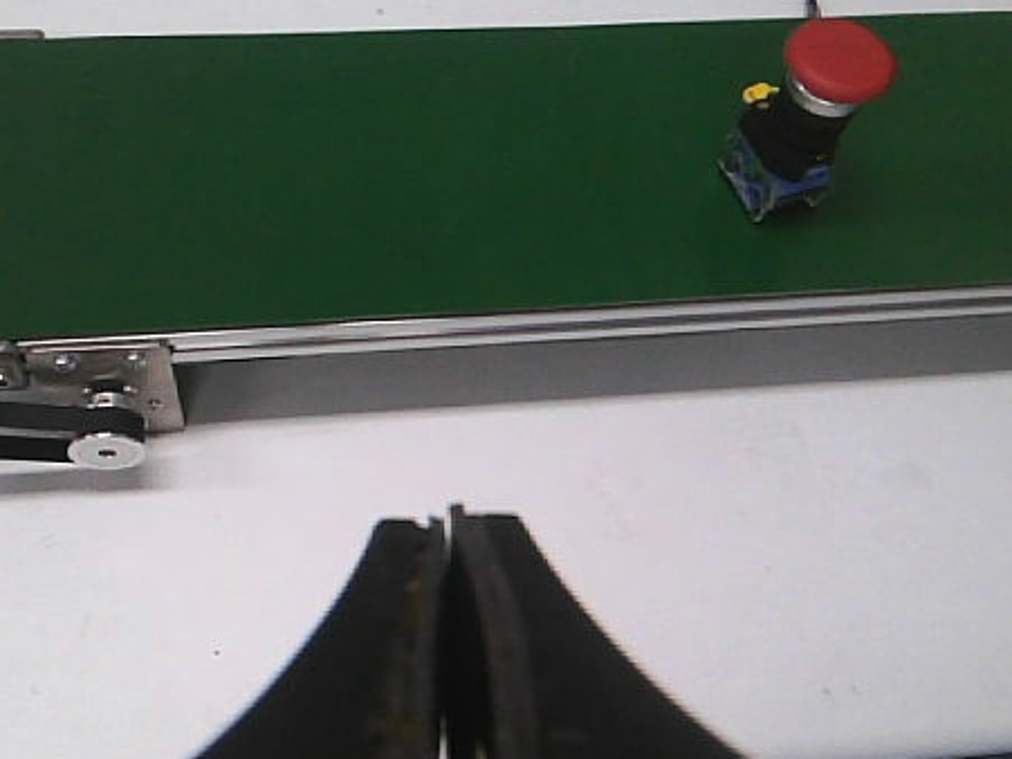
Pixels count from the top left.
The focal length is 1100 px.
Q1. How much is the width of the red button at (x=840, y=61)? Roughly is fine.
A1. approx. 0.04 m

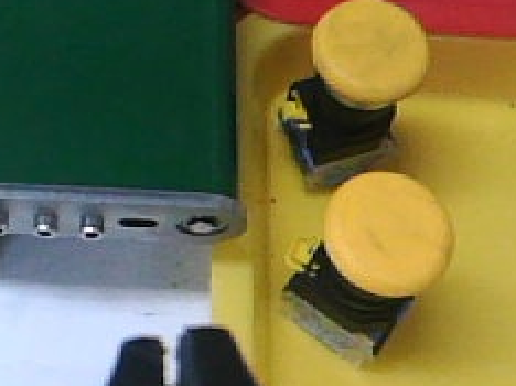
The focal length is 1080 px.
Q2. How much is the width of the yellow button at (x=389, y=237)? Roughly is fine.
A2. approx. 0.04 m

